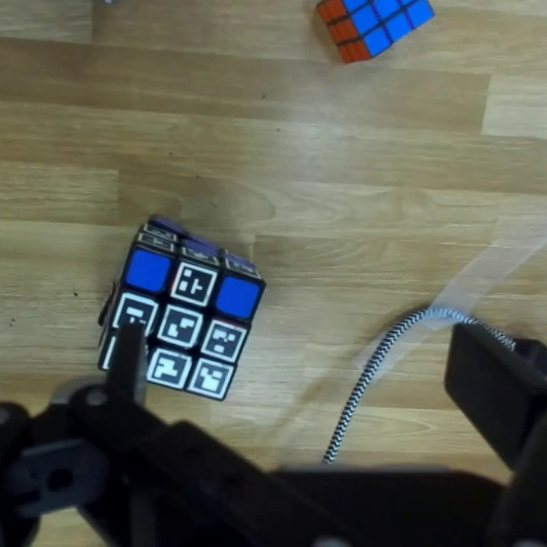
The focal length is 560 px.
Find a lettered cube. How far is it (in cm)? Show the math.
Position in the image: (195, 323)
Endpoints: (113, 286), (248, 333)
Size in the image = sqrt((248 - 113)^2 + (333 - 286)^2) = 143 px
Physical size ≈ 5.8 cm
Distance from the camera = focal length * physical size / size in the image = 560 * 5.8 / 143 = 22.7 cm
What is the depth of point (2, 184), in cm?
26.4
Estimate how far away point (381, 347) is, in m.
0.289
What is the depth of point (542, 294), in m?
0.295
